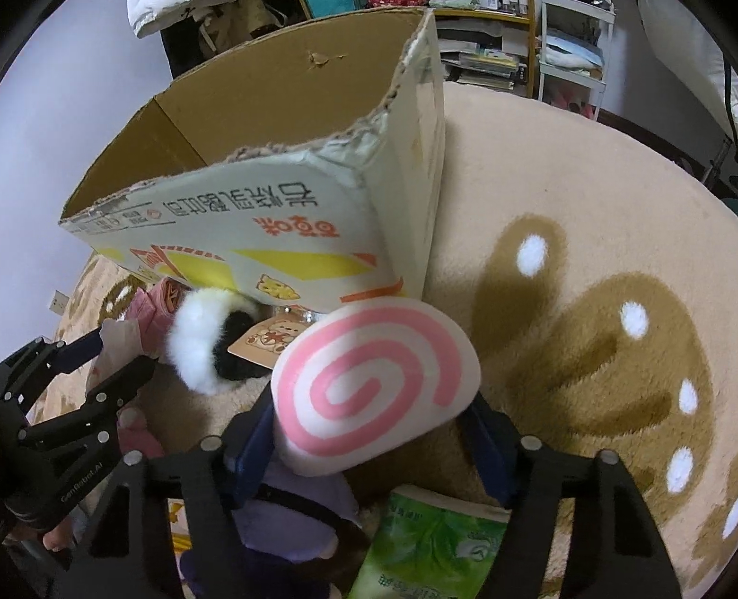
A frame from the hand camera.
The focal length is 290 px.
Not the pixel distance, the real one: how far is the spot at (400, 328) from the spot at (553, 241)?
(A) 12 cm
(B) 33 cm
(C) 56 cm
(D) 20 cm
A
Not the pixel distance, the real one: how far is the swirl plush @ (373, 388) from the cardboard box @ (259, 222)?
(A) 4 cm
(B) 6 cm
B
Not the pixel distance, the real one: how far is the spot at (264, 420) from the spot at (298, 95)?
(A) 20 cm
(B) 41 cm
A
